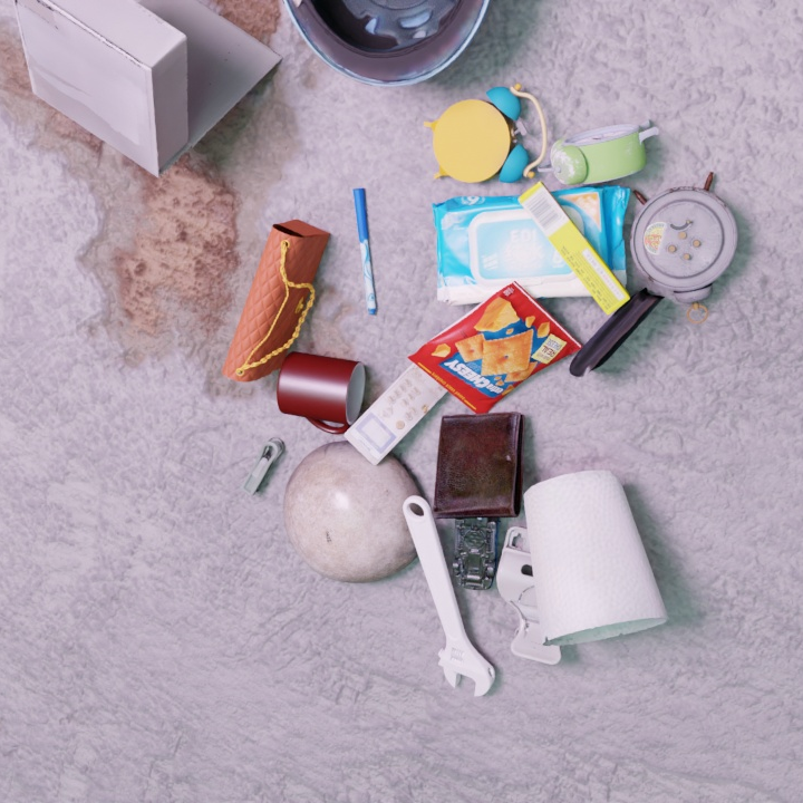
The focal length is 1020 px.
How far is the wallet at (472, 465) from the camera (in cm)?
113.9
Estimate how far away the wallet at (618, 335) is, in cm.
106.6
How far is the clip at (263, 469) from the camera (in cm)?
123.7
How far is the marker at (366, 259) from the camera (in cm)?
115.3
